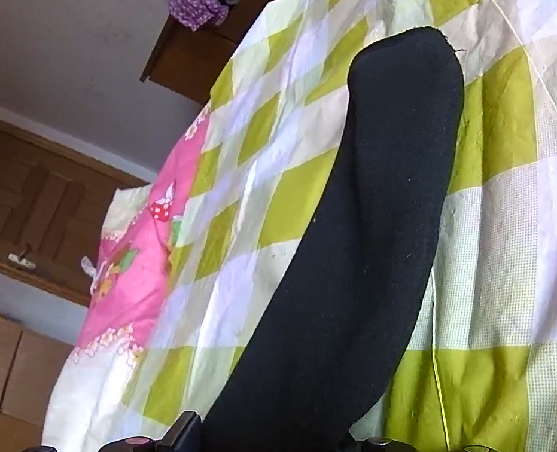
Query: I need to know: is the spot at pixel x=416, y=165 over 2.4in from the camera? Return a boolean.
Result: true
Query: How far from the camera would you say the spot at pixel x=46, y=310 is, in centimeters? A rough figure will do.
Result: ~235cm
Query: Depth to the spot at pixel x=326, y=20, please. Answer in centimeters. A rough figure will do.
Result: ~33cm
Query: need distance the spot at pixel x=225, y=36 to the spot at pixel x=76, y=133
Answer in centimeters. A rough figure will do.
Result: ~197cm
